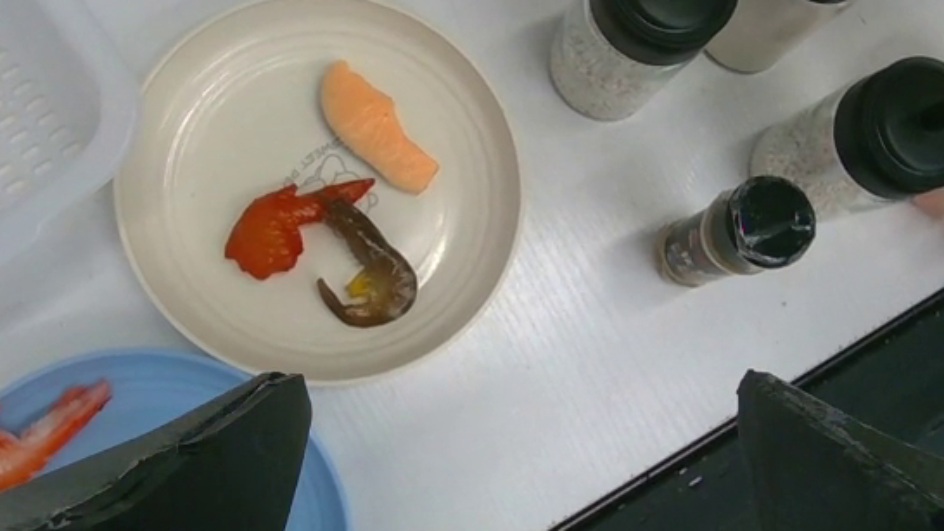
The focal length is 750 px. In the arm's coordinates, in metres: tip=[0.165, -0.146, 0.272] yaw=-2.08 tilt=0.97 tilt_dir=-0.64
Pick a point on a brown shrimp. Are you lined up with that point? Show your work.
Brown shrimp: pixel (369, 274)
Where the gripper would land if it went straight down: (438, 370)
Offset right in the image ≈ -0.037 m
Offset up in the image ≈ 0.049 m
Image right, in the arm's axes = (cos(yaw), sin(yaw)) = (cos(-2.08), sin(-2.08)) = (-0.487, -0.873)
Image up, in the arm's axes = (-sin(yaw), cos(yaw)) = (0.873, -0.487)
Move = offset right * image right + offset up * image up = -0.037 * (-0.487, -0.873) + 0.049 * (0.873, -0.487) = (0.061, 0.008) m
Target = tip + move = (0.165, -0.146) + (0.061, 0.008) = (0.226, -0.138) m
Length of the move = sqrt(0.061^2 + 0.008^2) = 0.062 m
Lined up (within 0.02 m)? 0.062 >= 0.02, so no
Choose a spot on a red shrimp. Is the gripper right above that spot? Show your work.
Red shrimp: pixel (275, 227)
Where the gripper would land if it went straight down: (438, 370)
Offset right in the image ≈ -0.083 m
Offset up in the image ≈ 0.071 m
Image right, in the arm's axes = (cos(yaw), sin(yaw)) = (cos(-2.08), sin(-2.08)) = (-0.487, -0.873)
Image up, in the arm's axes = (-sin(yaw), cos(yaw)) = (0.873, -0.487)
Move = offset right * image right + offset up * image up = -0.083 * (-0.487, -0.873) + 0.071 * (0.873, -0.487) = (0.102, 0.038) m
Target = tip + move = (0.165, -0.146) + (0.102, 0.038) = (0.267, -0.108) m
Length of the move = sqrt(0.102^2 + 0.038^2) = 0.109 m
Lined up (within 0.02 m)? 0.109 >= 0.02, so no
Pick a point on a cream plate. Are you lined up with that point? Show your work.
Cream plate: pixel (216, 102)
Where the gripper would land if it went straight down: (438, 370)
Offset right in the image ≈ -0.115 m
Offset up in the image ≈ 0.136 m
Image right, in the arm's axes = (cos(yaw), sin(yaw)) = (cos(-2.08), sin(-2.08)) = (-0.487, -0.873)
Image up, in the arm's axes = (-sin(yaw), cos(yaw)) = (0.873, -0.487)
Move = offset right * image right + offset up * image up = -0.115 * (-0.487, -0.873) + 0.136 * (0.873, -0.487) = (0.175, 0.034) m
Target = tip + move = (0.165, -0.146) + (0.175, 0.034) = (0.340, -0.112) m
Length of the move = sqrt(0.175^2 + 0.034^2) = 0.178 m
Lined up (within 0.02 m)? 0.178 >= 0.02, so no
